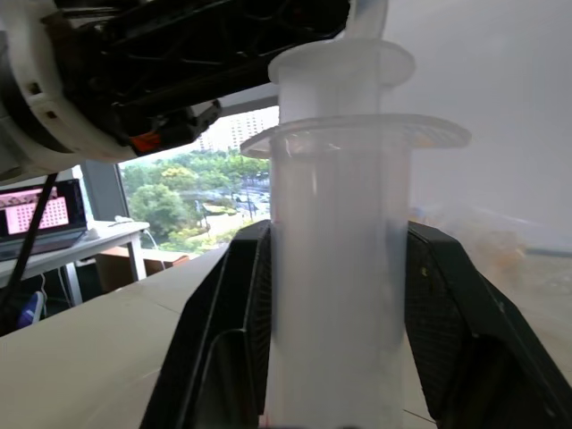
If you measured straight from point column 362, row 279 to point column 157, row 15 with a ruler, what would you get?
Answer: The real-world distance between point column 362, row 279 and point column 157, row 15 is approximately 8.4 cm.
Looking at this photo, is point column 361, row 383 farther from the camera than point column 450, row 309? (yes/no)
Answer: yes
If I'm looking through this camera, how far away is point column 166, row 13?
Answer: Relative to the camera, point column 166, row 13 sits at a depth of 8.9 cm.
Looking at this photo, what's the depth of point column 300, row 315?
Answer: The picture puts point column 300, row 315 at a depth of 8.5 cm.
Let me know the depth of point column 310, row 68.
Answer: The camera sees point column 310, row 68 at a depth of 8.1 cm.
Kindly provide the distance between point column 166, row 13 and point column 300, row 315.
Answer: The direct distance between point column 166, row 13 and point column 300, row 315 works out to 8.3 cm.
At what distance from the camera does point column 362, row 279 appear?
Answer: From where the picture was taken, point column 362, row 279 is about 8.0 cm away.
